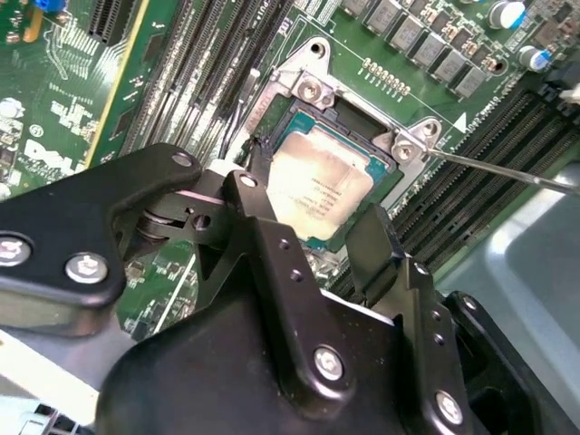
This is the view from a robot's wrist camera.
[request] I need the actual distance from pixel 473,344 to pixel 273,120, not the on-screen one. Answer in centimeters.
[reply] approx. 10.6 cm
[request] Need the farther of pixel 42,74 and pixel 473,344 from the camera.
[reply] pixel 42,74
[request] What's the depth to pixel 140,80? Answer in centimeters.
[reply] approx. 12.4 cm
[request] For this image, determine the depth of pixel 421,324. Answer in centimeters.
[reply] approx. 8.9 cm
